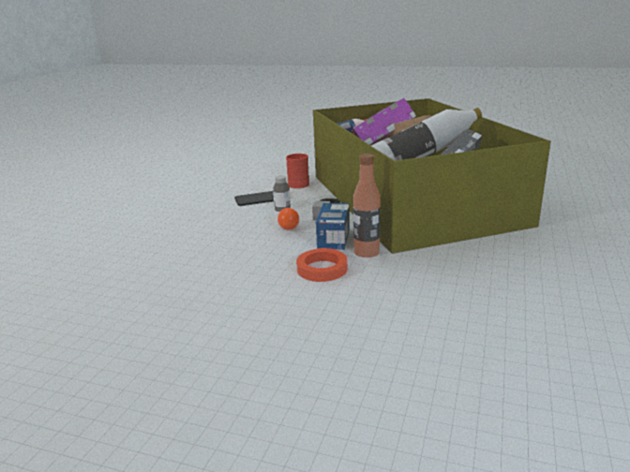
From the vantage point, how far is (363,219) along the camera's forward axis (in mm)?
1176

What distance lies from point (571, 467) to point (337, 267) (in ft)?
1.91

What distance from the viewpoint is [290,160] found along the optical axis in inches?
63.97

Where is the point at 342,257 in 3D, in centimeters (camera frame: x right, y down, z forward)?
(6.1, 4.6, 117.0)

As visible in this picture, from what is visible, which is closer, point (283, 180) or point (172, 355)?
point (172, 355)

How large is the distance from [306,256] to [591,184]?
963 millimetres

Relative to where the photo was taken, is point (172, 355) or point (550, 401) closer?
point (550, 401)

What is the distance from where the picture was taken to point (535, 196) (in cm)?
128.3

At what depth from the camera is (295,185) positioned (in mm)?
1653

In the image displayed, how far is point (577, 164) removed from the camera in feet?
5.78

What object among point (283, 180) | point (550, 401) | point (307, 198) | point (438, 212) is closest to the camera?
point (550, 401)

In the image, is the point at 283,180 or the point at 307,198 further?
the point at 307,198

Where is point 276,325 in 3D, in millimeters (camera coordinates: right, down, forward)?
(-71, 164, 984)

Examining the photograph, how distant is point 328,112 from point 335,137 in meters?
0.21

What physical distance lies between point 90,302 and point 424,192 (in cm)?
74.0

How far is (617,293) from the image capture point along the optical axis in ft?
3.38

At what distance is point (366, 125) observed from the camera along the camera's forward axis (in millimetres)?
1488

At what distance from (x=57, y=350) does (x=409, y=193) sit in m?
0.76

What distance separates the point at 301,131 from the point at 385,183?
1.20m

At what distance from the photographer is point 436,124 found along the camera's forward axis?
135.4cm

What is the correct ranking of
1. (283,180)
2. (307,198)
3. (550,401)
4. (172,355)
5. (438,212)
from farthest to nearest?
(307,198), (283,180), (438,212), (172,355), (550,401)

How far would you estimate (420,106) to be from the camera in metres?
1.75

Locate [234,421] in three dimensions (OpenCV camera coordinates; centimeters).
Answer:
(-11.4, 26.6, 76.8)
